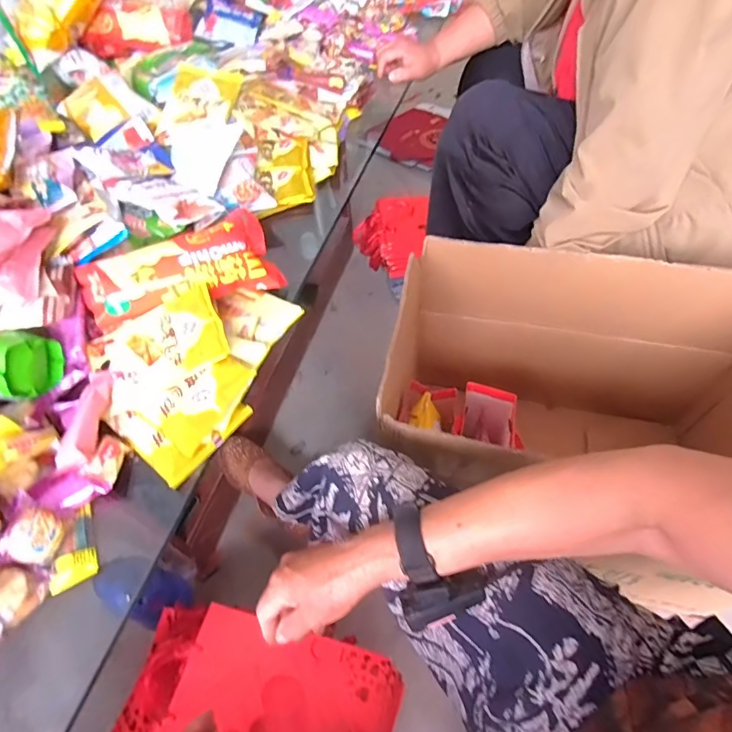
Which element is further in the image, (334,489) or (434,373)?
(434,373)

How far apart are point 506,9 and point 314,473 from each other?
0.88 meters

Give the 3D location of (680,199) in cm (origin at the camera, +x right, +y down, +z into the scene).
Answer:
(44.7, -23.6, 66.7)

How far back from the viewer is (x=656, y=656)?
37.4 centimetres

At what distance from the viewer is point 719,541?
25.3cm

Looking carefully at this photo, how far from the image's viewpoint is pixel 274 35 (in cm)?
92.9

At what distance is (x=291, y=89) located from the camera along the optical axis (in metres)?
0.79

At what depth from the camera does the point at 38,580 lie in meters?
0.38

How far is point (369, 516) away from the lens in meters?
0.43

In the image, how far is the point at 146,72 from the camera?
0.80 metres

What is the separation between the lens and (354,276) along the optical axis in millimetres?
1234

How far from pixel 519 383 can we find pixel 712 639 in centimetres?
66.4

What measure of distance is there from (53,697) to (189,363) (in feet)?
1.16

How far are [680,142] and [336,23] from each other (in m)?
0.71

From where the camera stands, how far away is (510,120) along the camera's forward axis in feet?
2.34

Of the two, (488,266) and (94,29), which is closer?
(488,266)

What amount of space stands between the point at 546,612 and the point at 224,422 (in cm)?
34.1

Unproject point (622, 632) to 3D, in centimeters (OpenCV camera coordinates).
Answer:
(21.6, 22.5, 38.2)

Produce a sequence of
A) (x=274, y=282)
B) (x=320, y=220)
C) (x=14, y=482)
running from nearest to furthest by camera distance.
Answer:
(x=14, y=482)
(x=274, y=282)
(x=320, y=220)

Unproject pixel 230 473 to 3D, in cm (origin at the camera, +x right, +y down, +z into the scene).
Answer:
(-24.7, 19.6, 82.4)

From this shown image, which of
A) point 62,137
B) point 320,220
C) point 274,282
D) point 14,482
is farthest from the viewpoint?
point 320,220

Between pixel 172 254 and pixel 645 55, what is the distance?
0.57 metres

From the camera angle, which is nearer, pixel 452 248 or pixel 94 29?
pixel 452 248
